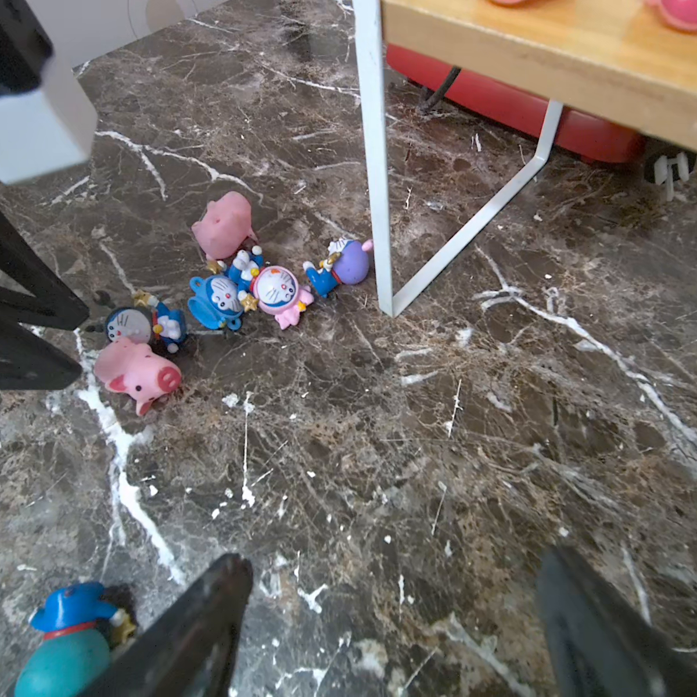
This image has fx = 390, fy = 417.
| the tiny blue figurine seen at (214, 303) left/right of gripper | left |
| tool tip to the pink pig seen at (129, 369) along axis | 122 millimeters |
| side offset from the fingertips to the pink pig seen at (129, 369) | 148 millimeters to the left |
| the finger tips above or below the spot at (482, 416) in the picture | below |
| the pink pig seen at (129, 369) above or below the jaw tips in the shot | above |
